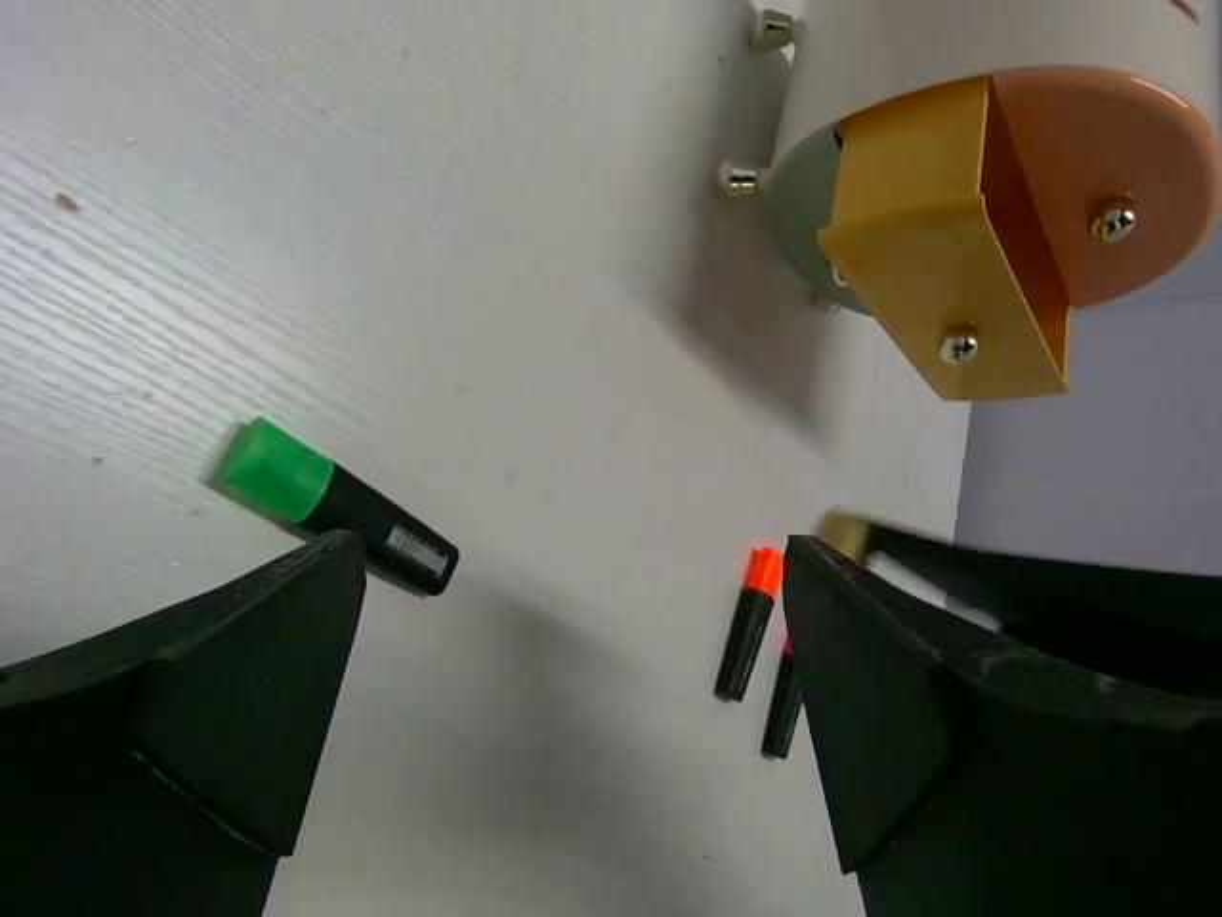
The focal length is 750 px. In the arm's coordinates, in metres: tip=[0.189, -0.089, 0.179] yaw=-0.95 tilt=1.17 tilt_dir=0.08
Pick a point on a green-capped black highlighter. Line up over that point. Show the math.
Green-capped black highlighter: pixel (270, 469)
Spot straight below the gripper: (208, 520)
Offset right in the image ≈ 0.014 m
Offset up in the image ≈ 0.018 m
Image right, in the arm's axes = (cos(yaw), sin(yaw)) = (cos(-0.95), sin(-0.95)) = (0.582, -0.813)
Image up, in the arm's axes = (-sin(yaw), cos(yaw)) = (0.813, 0.582)
Move = offset right * image right + offset up * image up = 0.014 * (0.582, -0.813) + 0.018 * (0.813, 0.582) = (0.023, -0.001) m
Target = tip + move = (0.189, -0.089) + (0.023, -0.001) = (0.212, -0.090) m
Distance to move = sqrt(0.023^2 + (-0.001)^2) = 0.023 m
Lined up before moving (within 0.02 m)? 0.023 >= 0.02, so no
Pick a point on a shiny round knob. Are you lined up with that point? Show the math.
Shiny round knob: pixel (1114, 220)
Spot straight below the gripper: (208, 520)
Offset right in the image ≈ 0.372 m
Offset up in the image ≈ 0.152 m
Image right, in the arm's axes = (cos(yaw), sin(yaw)) = (cos(-0.95), sin(-0.95)) = (0.582, -0.813)
Image up, in the arm's axes = (-sin(yaw), cos(yaw)) = (0.813, 0.582)
Move = offset right * image right + offset up * image up = 0.372 * (0.582, -0.813) + 0.152 * (0.813, 0.582) = (0.340, -0.214) m
Target = tip + move = (0.189, -0.089) + (0.340, -0.214) = (0.529, -0.303) m
Distance to move = sqrt(0.340^2 + (-0.214)^2) = 0.402 m
Lined up (within 0.02 m)? 0.402 >= 0.02, so no
